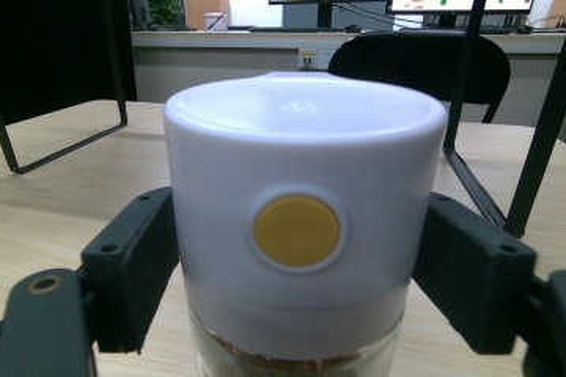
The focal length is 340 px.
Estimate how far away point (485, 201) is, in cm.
29.6
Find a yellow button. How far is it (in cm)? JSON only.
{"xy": [297, 225], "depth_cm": 5.9}
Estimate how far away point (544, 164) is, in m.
0.22
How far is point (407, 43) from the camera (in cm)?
81.6
